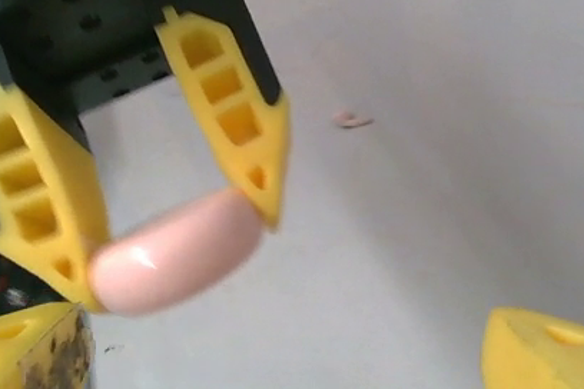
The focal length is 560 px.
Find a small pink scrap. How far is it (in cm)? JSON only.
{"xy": [354, 122], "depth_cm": 48.4}
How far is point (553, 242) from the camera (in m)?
0.35
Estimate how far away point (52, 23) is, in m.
0.17
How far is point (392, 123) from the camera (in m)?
0.47
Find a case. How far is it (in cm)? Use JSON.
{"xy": [172, 252], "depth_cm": 13.5}
